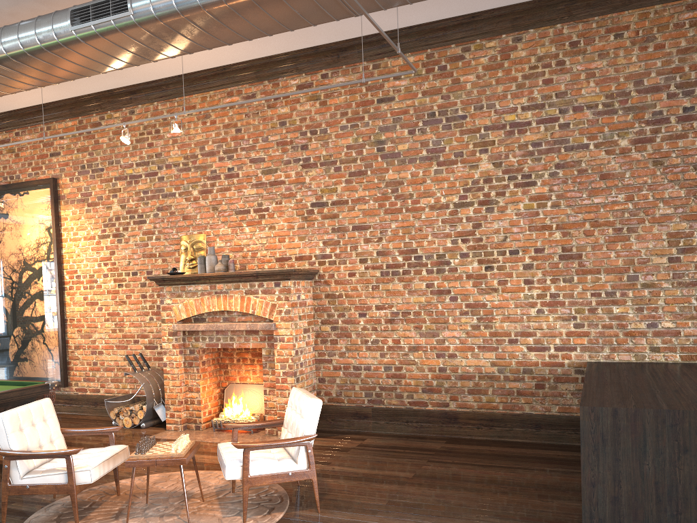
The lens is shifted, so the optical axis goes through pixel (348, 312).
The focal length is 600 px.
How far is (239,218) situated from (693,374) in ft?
17.0

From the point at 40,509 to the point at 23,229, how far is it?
547cm

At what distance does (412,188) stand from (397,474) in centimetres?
309

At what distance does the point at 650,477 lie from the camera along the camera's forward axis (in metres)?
3.74

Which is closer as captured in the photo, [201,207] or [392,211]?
[392,211]

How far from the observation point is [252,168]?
740 centimetres

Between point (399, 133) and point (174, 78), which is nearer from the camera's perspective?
point (399, 133)

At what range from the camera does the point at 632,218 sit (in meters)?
5.80

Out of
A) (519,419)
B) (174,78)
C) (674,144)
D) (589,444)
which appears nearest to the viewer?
(589,444)

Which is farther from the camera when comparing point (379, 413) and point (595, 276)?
point (379, 413)

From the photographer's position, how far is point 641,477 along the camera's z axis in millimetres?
3759

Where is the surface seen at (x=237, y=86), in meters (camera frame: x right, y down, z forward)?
(-1.37, -2.78, 7.43)

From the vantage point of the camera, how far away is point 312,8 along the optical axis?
434 centimetres

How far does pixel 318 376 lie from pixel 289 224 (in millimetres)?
1857

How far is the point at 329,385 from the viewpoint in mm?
7137

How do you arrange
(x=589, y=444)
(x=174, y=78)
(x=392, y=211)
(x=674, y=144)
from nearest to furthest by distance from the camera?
(x=589, y=444) → (x=674, y=144) → (x=392, y=211) → (x=174, y=78)

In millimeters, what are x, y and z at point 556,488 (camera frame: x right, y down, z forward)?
(1662, 1402, 4826)

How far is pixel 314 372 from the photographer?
7165mm

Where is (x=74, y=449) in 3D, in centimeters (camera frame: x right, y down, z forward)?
(-195, 97, 429)

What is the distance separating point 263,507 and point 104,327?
489 cm

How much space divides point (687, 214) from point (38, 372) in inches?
338

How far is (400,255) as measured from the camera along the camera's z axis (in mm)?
6721

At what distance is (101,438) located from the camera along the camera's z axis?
7123mm
